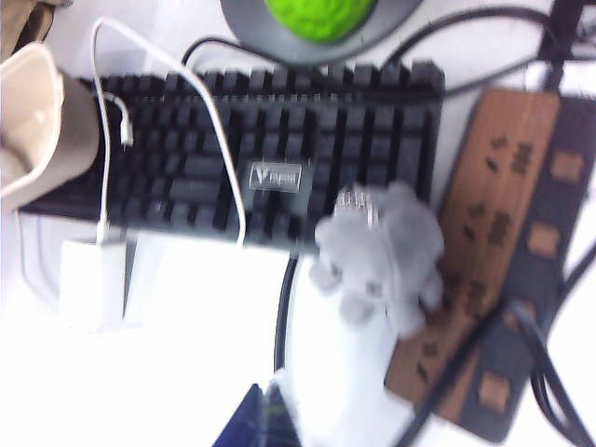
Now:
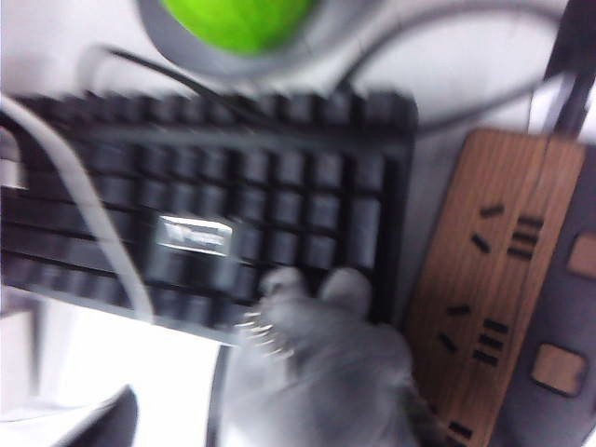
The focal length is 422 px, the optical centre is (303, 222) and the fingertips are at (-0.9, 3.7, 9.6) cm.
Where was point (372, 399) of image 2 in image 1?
[428, 237]
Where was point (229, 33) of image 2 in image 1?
[315, 24]
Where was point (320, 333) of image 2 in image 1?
[392, 200]
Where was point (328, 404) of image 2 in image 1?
[402, 233]
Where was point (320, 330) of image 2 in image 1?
[392, 199]
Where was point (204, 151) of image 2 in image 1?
[288, 110]
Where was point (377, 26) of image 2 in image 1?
[413, 28]
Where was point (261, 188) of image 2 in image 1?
[332, 135]
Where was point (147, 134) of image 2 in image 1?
[242, 100]
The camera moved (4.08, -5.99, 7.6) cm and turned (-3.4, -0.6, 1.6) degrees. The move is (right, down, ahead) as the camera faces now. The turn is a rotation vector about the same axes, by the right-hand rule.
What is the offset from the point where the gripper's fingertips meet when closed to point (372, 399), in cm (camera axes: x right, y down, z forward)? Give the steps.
Same point in image 1: (428, 237)
Lens distortion: small
Without the rotation = (428, 237) rotated by (3.4, 0.6, -1.6) degrees = (433, 208)
Parallax in y = 208 - 399 = -191 px
Pixels from centre = 208 - 222 = -14 px
Depth = (focal length * move down - pixels from centre * move ahead) / parallax = (422 * (-5.99) - (-14) * 7.6) / (-191) = (-2527.78 - (-106.4)) / (-191) = -2421.38 / (-191) = 12.7 cm
Right of the camera = (x - centre x) * depth / focal length = (372 - 303) * 12.7 / 422 = 2.1 cm
Down from the camera = (y - centre y) * depth / focal length = (399 - 222) * 12.7 / 422 = 5.3 cm
Offset = (right, down, depth) - fingertips = (2.1, 5.3, 12.7) - (-0.9, 3.7, 9.6) = (3.0, 1.6, 3.1) cm
Between the fingers? no
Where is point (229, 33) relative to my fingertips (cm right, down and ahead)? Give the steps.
Same point in image 1: (315, 24)
Lens distortion: small
Without the rotation = (315, 24) rotated by (3.4, 0.6, -1.6) degrees = (314, -8)
Parallax in x = 314 - 229 = 85 px
Pixels from centre = 314 - 303 = 11 px
Depth = (focal length * move right - pixels from centre * move ahead) / parallax = (422 * 4.08 - 11 * 7.6) / 85 = (1721.76 - 83.6) / 85 = 1638.16 / 85 = 19.3 cm
Right of the camera = (x - centre x) * depth / focal length = (229 - 303) * 19.3 / 422 = -3.4 cm
Down from the camera = (y - centre y) * depth / focal length = (33 - 222) * 19.3 / 422 = -8.6 cm
Offset = (right, down, depth) - fingertips = (-3.4, -8.6, 19.3) - (-0.9, 3.7, 9.6) = (-2.5, -12.3, 9.7) cm
Between the fingers? no
